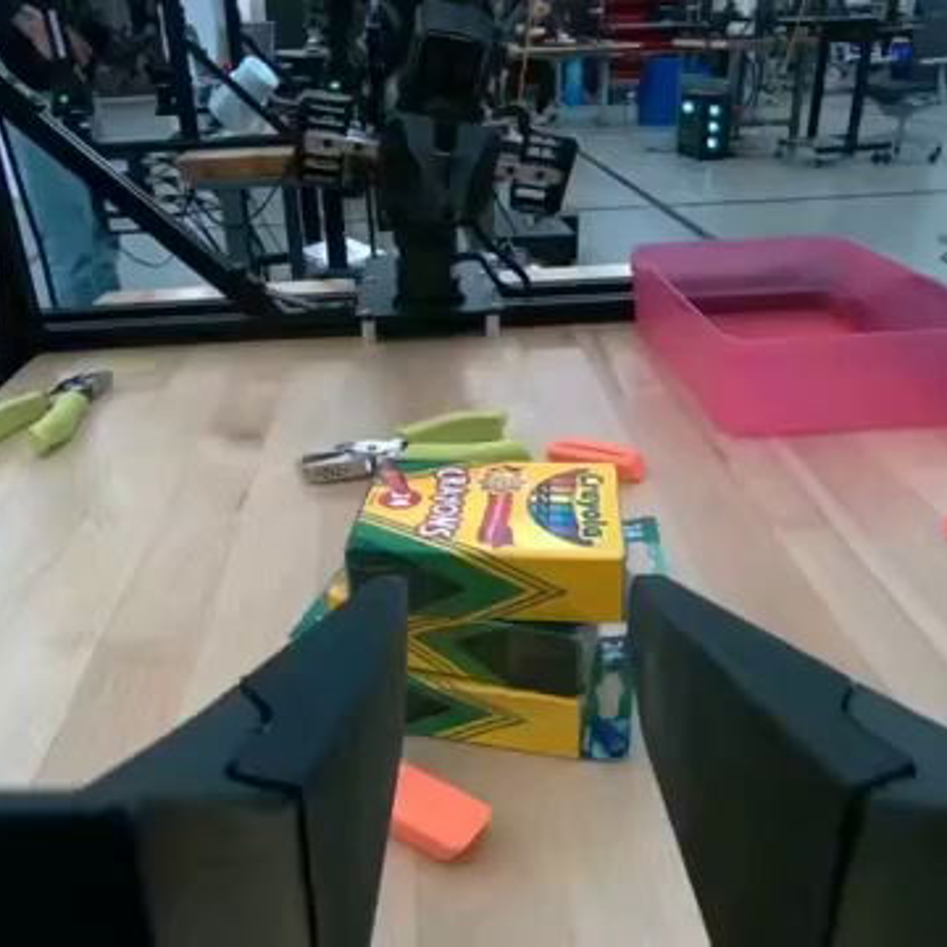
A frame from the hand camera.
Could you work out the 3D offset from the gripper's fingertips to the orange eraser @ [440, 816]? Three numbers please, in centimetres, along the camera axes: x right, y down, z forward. (-1.2, 9.6, 17.1)
